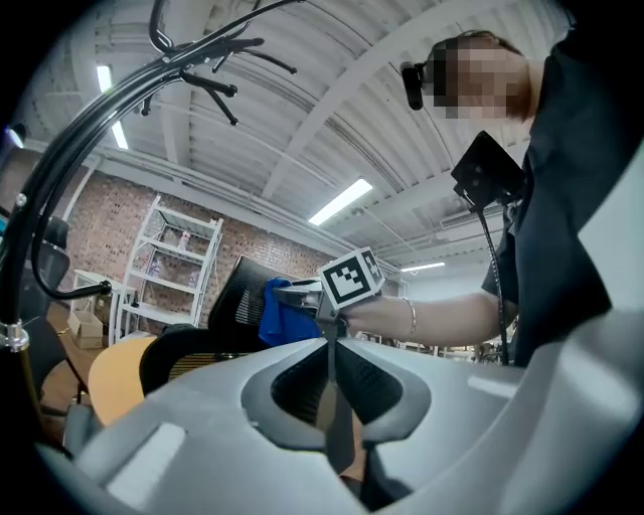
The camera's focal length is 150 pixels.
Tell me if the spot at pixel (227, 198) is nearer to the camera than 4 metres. yes
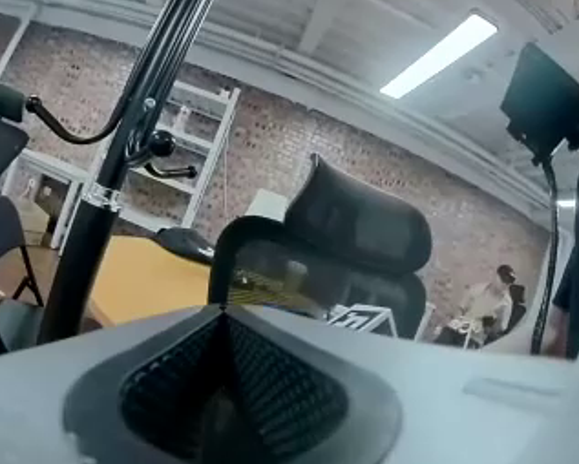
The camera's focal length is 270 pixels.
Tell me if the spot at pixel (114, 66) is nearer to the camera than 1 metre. no
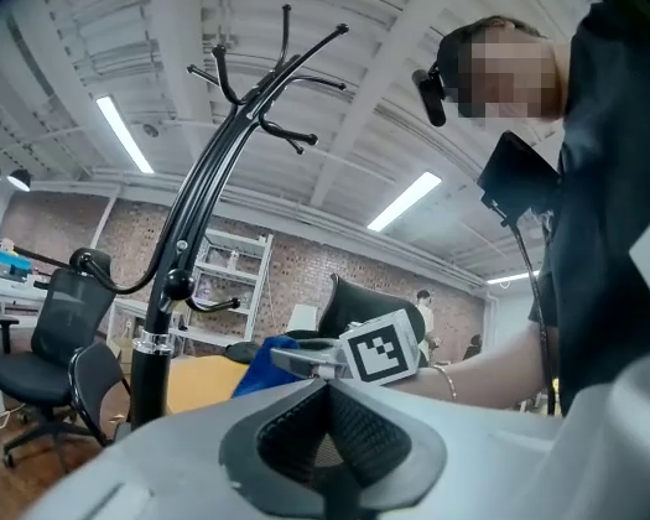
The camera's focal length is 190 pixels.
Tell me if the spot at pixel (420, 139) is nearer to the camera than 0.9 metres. no
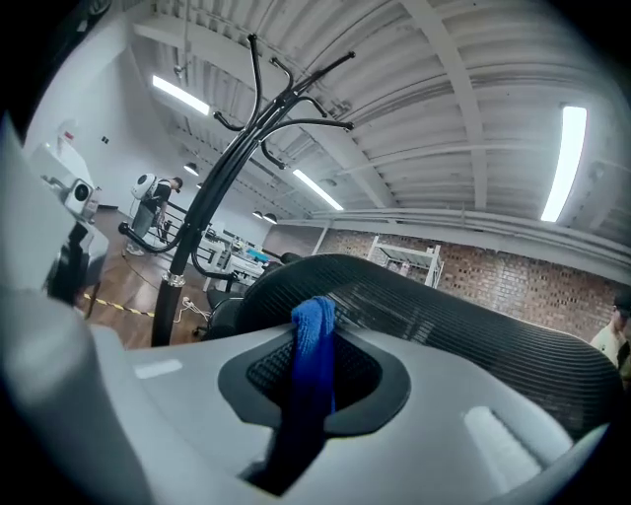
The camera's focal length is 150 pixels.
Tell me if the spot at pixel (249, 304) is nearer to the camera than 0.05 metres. no
